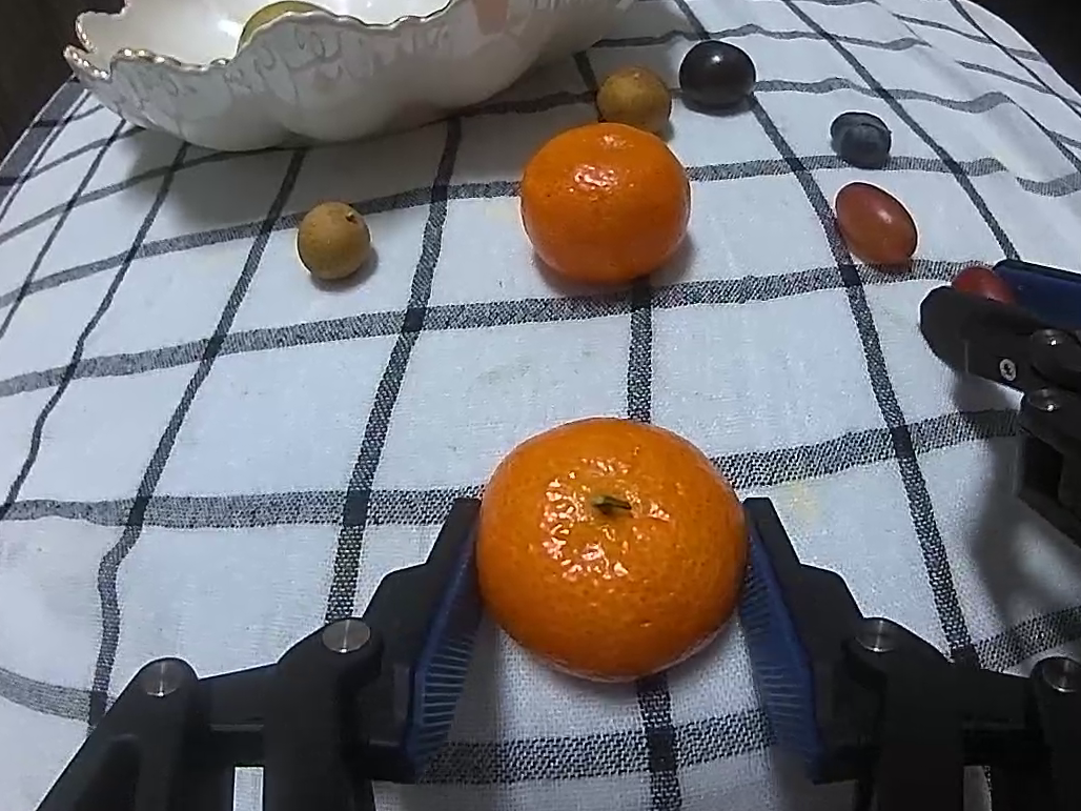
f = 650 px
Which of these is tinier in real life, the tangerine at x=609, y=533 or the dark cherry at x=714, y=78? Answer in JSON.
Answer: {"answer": "dark cherry"}
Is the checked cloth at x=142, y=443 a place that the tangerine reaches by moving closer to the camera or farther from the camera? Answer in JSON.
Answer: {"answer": "farther"}
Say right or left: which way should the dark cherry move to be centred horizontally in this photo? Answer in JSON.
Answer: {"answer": "left"}
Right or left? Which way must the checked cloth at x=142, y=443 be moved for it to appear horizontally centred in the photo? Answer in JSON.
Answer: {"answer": "right"}
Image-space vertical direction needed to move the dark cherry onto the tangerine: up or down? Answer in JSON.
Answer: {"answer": "down"}
